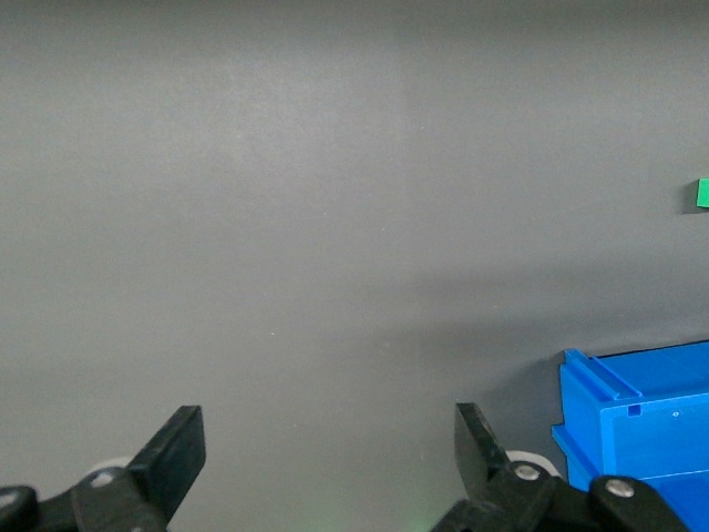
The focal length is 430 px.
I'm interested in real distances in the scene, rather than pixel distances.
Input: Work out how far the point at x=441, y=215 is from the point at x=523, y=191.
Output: 0.109 m
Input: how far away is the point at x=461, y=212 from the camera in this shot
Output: 0.558 m
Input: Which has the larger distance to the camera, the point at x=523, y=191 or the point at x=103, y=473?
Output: The point at x=523, y=191
